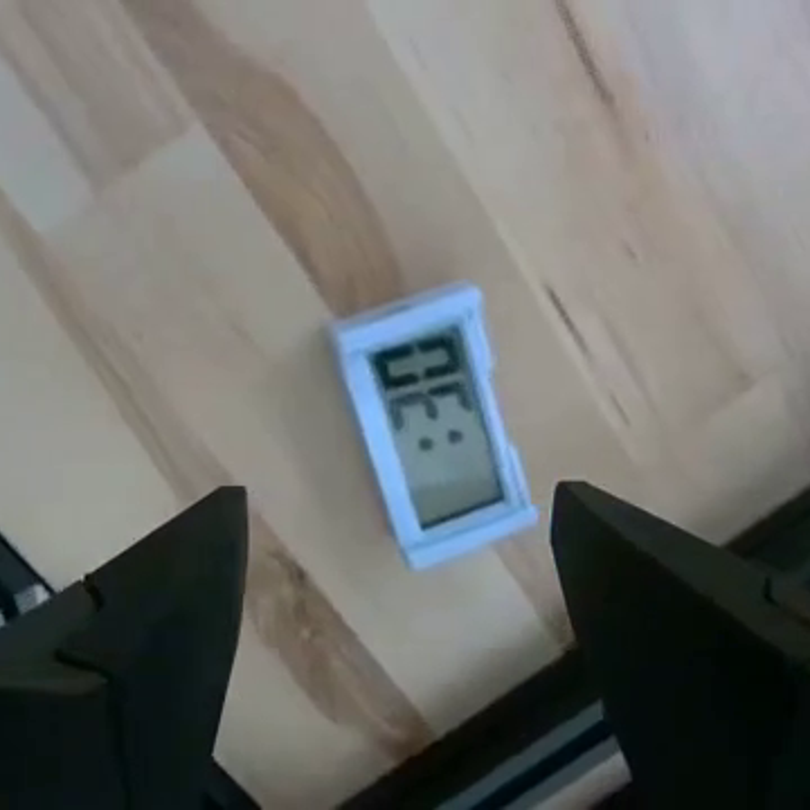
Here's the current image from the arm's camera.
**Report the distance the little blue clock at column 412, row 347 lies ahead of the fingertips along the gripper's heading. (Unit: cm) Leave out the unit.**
6.7

